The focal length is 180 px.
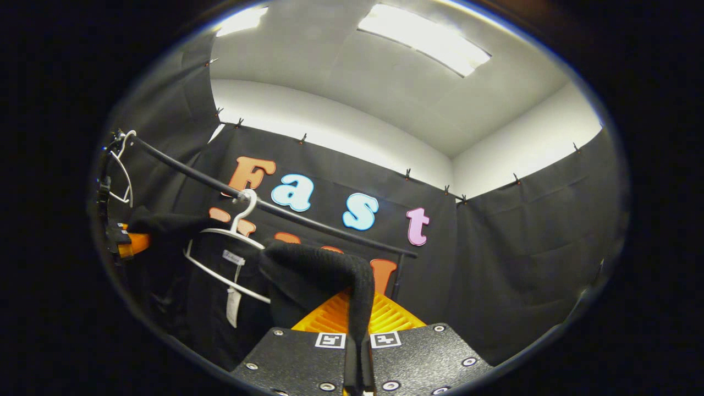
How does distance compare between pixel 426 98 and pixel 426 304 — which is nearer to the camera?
pixel 426 304

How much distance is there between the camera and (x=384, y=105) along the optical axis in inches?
80.40

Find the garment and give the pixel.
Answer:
[324, 266]

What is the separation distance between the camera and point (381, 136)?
215.0 centimetres

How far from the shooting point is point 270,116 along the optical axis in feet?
5.059

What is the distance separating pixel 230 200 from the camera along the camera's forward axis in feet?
2.781

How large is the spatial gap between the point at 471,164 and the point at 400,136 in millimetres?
1129

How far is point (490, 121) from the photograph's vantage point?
157.3 cm

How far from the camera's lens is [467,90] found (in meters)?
1.348

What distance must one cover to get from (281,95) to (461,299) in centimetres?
283.8

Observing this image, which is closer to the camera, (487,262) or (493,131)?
(487,262)

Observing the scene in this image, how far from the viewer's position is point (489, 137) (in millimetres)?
1784

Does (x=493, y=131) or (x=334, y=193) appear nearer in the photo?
(x=334, y=193)

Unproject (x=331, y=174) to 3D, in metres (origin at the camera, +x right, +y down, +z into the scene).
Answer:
(-0.140, -0.204, 1.125)

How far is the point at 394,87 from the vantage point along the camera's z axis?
1716 mm

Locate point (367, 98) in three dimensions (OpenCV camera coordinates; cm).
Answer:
(18.6, -159.6, 198.2)

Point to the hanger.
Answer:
[232,229]

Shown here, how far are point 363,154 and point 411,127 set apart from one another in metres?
1.033

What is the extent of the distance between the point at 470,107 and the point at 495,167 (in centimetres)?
93.0
